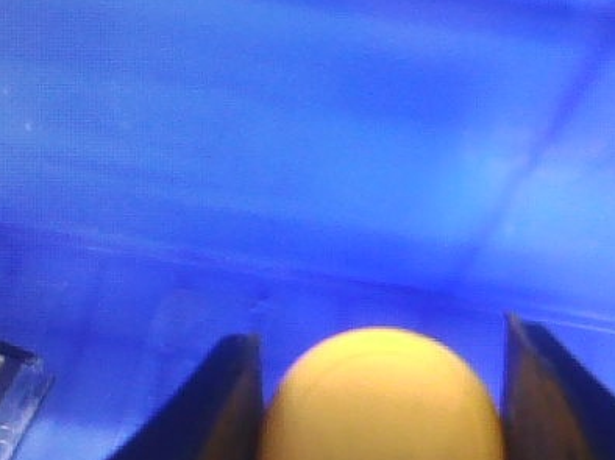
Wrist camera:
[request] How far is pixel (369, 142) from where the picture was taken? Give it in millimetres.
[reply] About 111 millimetres.
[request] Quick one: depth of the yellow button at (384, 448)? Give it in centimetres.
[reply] About 10.5 centimetres.
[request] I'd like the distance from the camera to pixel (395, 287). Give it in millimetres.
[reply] About 182 millimetres.
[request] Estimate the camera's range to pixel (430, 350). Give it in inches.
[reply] About 4.7 inches.
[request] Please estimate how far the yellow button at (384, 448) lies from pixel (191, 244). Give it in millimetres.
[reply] About 86 millimetres.
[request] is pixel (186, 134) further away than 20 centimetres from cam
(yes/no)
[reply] No.
